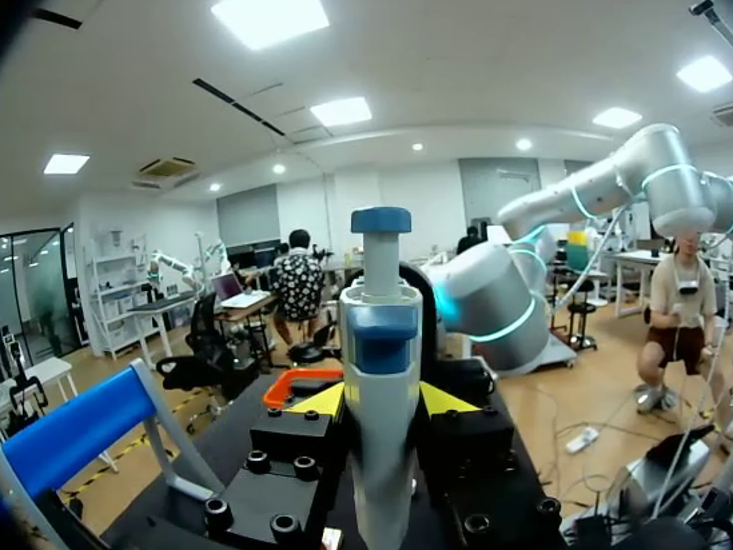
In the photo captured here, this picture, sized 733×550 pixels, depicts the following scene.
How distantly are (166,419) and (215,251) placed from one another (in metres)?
3.426

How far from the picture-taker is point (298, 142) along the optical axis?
3.659 metres

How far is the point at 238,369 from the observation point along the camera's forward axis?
7.740ft

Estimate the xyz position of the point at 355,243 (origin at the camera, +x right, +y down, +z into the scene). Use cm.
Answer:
(-20.1, -58.9, 531.5)

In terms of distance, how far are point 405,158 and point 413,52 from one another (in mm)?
3115

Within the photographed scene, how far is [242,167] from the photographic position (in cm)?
397.6

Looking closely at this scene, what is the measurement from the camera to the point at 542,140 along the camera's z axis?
3.622m

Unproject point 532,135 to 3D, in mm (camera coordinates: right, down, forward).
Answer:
(2513, -2171, 3433)

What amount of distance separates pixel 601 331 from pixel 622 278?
1.342 metres

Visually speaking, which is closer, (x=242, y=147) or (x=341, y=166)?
(x=242, y=147)

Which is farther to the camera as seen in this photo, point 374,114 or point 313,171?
point 313,171

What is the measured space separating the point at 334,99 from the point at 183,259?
4296 millimetres

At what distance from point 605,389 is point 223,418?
7.413 feet

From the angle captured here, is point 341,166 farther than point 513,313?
Yes

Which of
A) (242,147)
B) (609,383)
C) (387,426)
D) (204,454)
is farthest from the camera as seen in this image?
(242,147)

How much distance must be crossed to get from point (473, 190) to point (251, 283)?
4.712 meters

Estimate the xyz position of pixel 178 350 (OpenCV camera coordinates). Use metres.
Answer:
(-2.550, 0.998, 3.115)

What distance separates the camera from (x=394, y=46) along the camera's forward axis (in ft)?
5.469

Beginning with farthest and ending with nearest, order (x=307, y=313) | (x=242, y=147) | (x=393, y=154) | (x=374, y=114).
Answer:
(x=393, y=154) > (x=242, y=147) > (x=374, y=114) > (x=307, y=313)

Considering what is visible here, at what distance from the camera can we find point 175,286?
305.2 cm

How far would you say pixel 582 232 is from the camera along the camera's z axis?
3.259 meters

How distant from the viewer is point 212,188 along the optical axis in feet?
15.805

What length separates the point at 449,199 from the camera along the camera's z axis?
16.715 ft
